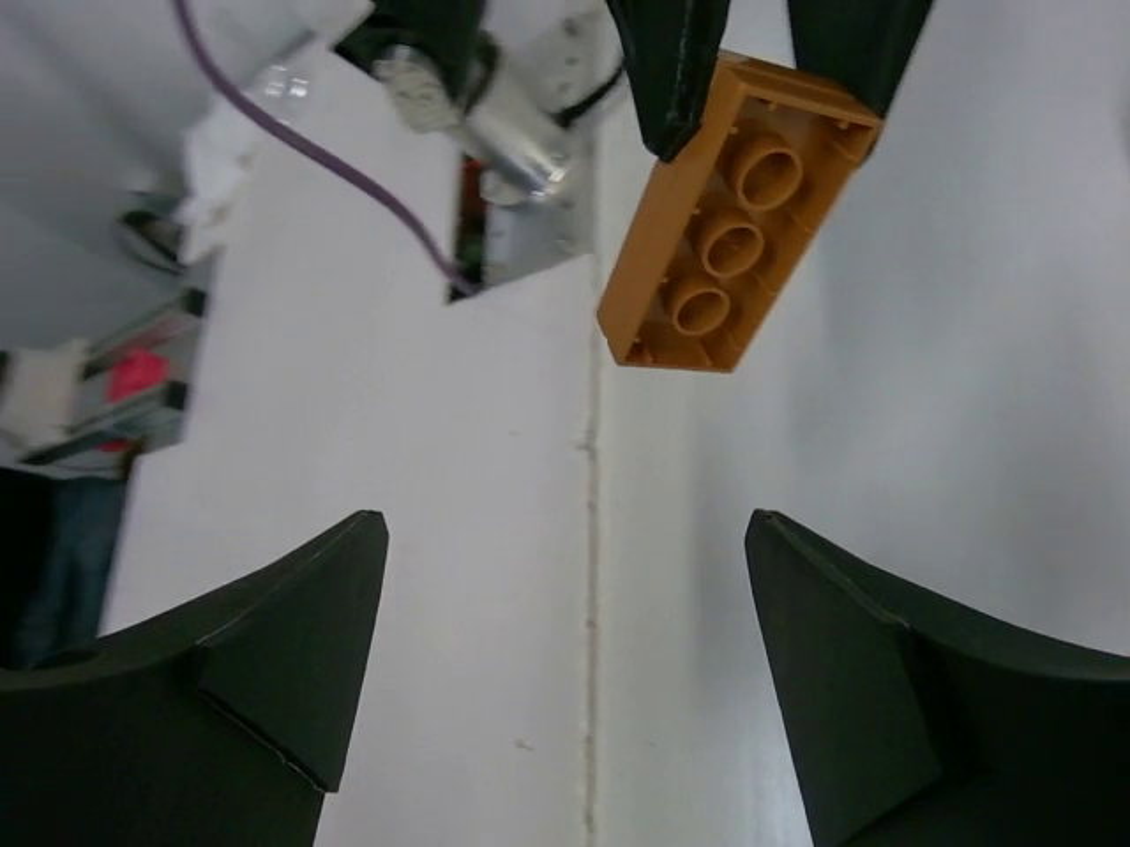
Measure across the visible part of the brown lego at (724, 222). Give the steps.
Physical size: about 3.5 cm
Opposite edges: (650, 178), (796, 264)
Apparent size = sqrt((796 - 650)^2 + (264 - 178)^2) = 169 px
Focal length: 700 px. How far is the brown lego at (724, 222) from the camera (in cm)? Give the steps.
Distance = focal length * physical size / apparent size = 700 * 3.5 / 169 = 14.5 cm
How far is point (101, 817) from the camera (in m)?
0.063
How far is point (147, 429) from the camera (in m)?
0.775
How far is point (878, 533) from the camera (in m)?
0.295
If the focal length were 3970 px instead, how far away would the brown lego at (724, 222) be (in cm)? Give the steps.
Distance = focal length * physical size / apparent size = 3970 * 3.5 / 169 = 82.2 cm
